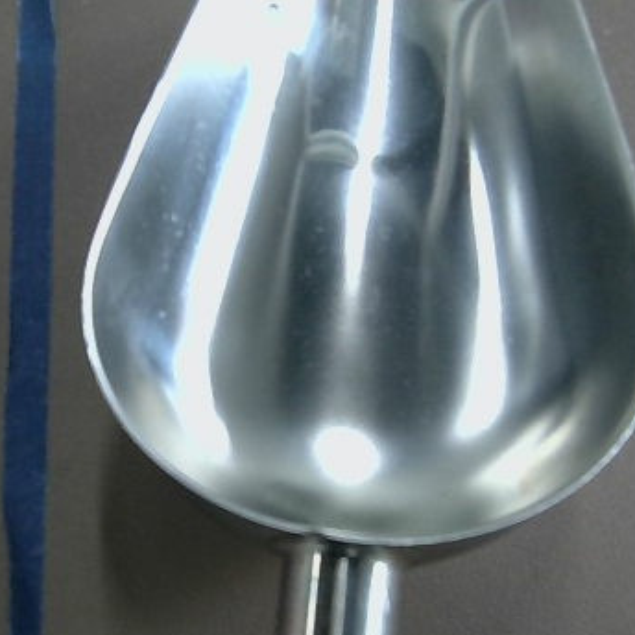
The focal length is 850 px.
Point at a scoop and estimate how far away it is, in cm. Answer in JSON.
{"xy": [373, 288], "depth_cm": 18.2}
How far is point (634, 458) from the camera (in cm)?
17.9
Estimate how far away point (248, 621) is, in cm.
17.8
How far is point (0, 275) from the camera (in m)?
0.20
